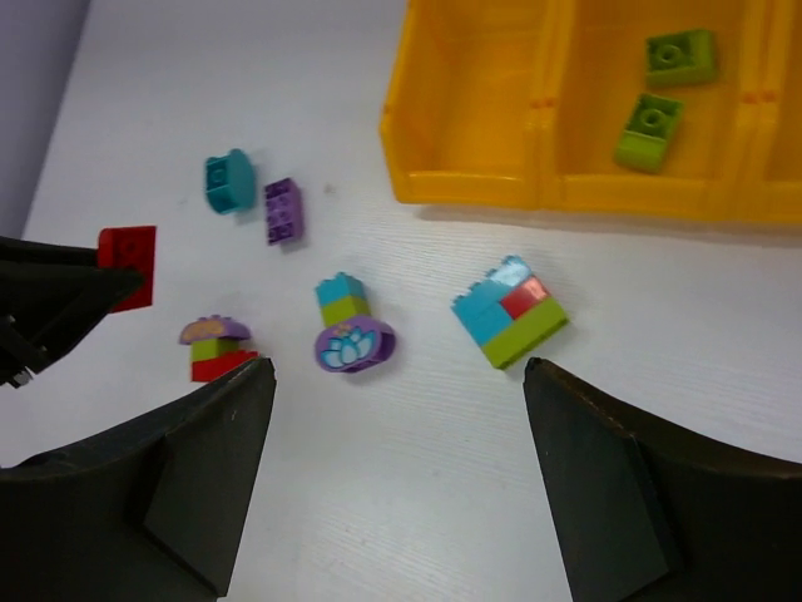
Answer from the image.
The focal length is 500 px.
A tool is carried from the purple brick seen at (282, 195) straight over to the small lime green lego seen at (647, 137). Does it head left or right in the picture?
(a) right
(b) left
a
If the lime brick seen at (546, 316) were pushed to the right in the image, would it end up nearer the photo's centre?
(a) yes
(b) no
b
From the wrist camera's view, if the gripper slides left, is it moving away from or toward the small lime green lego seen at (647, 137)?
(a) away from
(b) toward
a
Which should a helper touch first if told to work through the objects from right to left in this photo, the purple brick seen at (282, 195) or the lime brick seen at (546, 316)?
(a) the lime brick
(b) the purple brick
a
